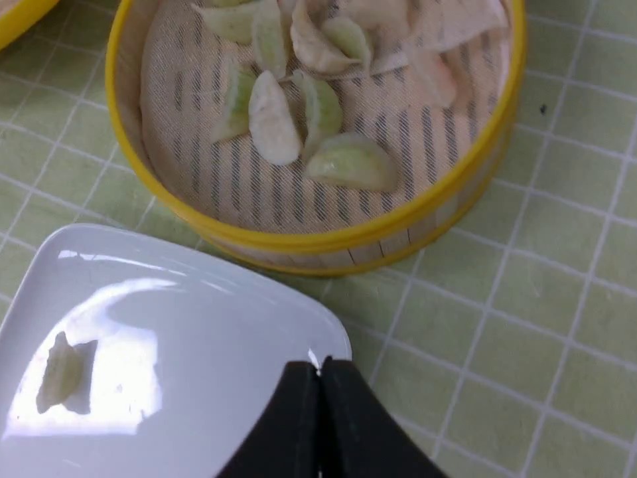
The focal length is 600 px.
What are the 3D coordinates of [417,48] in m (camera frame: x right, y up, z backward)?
(0.062, 0.119, -0.383)

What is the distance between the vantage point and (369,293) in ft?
1.236

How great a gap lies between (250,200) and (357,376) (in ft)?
0.932

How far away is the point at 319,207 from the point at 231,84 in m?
0.098

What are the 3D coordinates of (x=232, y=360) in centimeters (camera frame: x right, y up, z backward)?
(-5.4, -7.6, -37.5)

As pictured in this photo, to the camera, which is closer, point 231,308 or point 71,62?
point 231,308

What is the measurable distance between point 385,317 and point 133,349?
16.6 centimetres

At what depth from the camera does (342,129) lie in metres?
0.382

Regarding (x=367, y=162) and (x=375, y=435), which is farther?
(x=367, y=162)

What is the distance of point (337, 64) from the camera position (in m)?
0.381

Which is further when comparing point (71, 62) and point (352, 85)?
point (71, 62)

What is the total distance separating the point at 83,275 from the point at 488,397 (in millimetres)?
272

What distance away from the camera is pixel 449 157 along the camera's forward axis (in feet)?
1.174

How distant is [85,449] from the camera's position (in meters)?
0.376

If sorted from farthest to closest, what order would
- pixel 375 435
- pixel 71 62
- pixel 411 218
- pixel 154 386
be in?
pixel 71 62
pixel 154 386
pixel 411 218
pixel 375 435

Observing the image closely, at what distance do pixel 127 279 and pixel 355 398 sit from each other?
33.3 cm

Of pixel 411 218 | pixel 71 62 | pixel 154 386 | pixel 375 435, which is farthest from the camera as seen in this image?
pixel 71 62

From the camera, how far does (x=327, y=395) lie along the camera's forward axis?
100 millimetres

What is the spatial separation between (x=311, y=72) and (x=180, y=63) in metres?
0.090

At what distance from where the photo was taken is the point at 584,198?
0.371 meters

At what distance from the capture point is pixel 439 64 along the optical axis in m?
0.370

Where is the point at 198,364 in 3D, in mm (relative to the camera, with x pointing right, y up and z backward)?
(-76, -80, -378)

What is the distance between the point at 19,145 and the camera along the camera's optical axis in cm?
45.9
